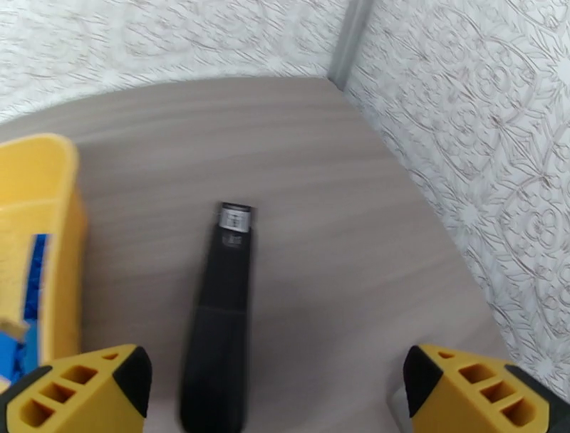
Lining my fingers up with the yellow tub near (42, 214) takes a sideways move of 20.0 cm left.
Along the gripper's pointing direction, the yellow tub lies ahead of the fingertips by 10.8 cm.
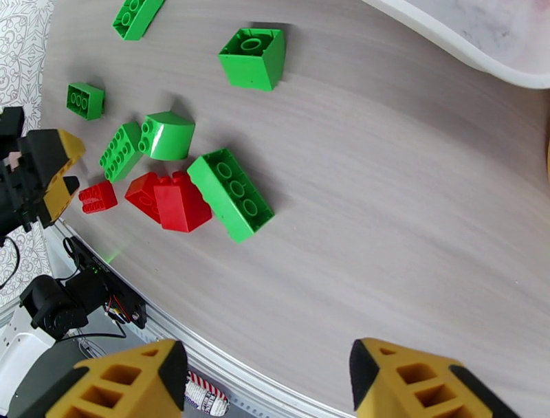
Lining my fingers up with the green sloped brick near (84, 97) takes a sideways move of 20.6 cm left.
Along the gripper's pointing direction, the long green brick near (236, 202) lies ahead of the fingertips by 12.3 cm.
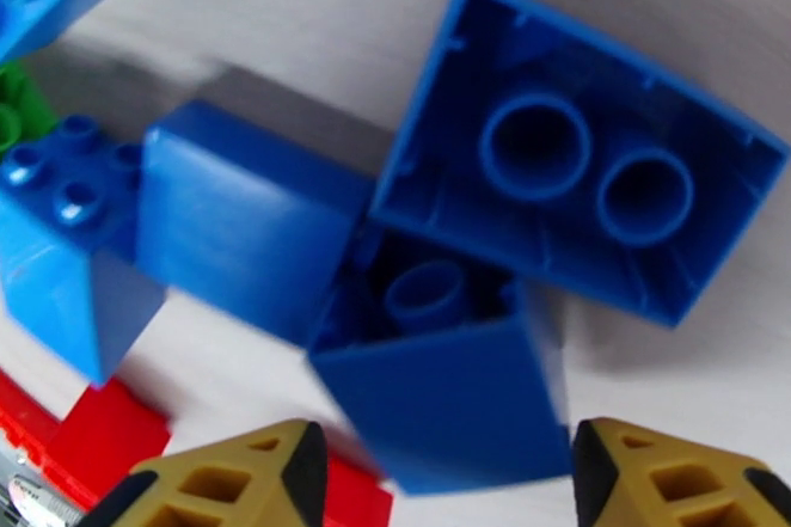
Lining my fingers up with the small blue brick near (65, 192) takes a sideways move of 6.5 cm left.
